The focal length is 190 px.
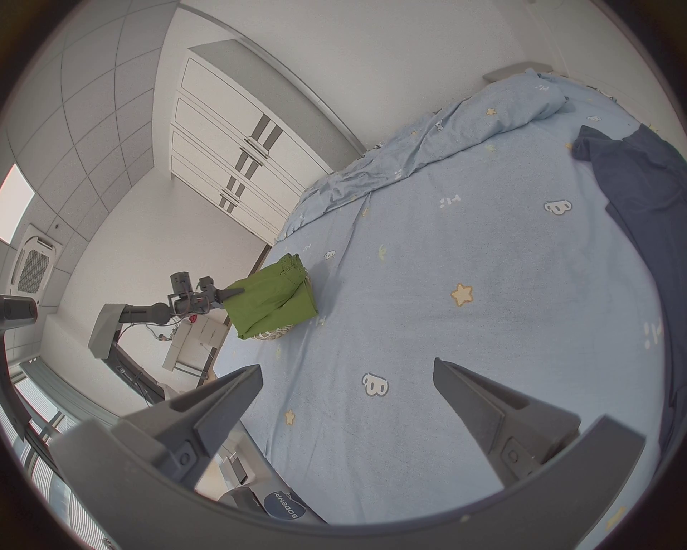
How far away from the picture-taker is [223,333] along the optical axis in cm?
276.5

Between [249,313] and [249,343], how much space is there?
1.091 ft

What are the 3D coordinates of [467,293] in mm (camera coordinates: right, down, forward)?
(192, 27, 252)

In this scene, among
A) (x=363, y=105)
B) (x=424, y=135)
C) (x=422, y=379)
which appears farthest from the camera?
(x=363, y=105)

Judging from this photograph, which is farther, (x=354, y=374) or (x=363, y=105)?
(x=363, y=105)

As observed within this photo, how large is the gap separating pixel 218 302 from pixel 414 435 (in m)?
0.54

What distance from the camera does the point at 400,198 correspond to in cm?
51.8

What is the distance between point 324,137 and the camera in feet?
4.07

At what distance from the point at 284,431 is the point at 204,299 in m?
0.39

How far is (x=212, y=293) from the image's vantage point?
0.45 m

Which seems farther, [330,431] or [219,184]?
[219,184]

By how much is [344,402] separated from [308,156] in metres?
1.44

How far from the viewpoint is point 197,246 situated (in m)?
2.54

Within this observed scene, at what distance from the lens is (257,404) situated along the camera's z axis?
0.45m

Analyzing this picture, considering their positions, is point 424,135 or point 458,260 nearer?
point 458,260

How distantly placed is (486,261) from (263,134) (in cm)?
155.1

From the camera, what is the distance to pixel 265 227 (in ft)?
7.13

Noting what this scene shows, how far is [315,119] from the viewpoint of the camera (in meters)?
1.20

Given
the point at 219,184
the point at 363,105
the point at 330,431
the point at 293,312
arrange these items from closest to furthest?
the point at 330,431, the point at 293,312, the point at 363,105, the point at 219,184

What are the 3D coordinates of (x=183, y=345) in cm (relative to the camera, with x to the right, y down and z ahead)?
(-258.4, 112.9, 233.3)

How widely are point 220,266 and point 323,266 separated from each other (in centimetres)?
293.6

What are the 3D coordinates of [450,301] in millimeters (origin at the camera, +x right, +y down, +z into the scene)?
(170, 41, 267)

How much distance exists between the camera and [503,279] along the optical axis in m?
0.22
